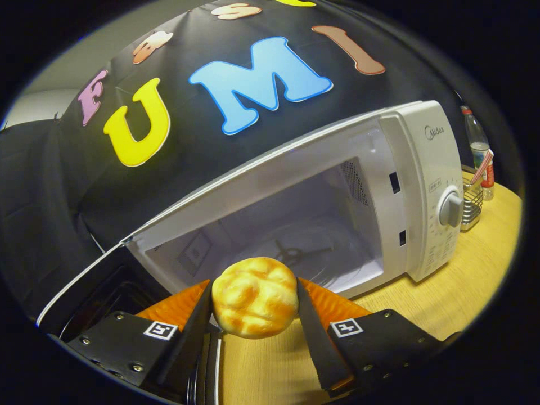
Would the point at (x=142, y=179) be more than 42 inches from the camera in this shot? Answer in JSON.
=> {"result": false}
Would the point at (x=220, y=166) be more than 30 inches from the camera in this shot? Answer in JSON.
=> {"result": false}
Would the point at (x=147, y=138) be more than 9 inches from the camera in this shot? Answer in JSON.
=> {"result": true}
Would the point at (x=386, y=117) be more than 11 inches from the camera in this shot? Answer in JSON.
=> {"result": false}
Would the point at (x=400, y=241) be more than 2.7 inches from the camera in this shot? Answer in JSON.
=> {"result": true}
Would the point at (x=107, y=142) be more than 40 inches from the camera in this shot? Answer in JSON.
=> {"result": false}
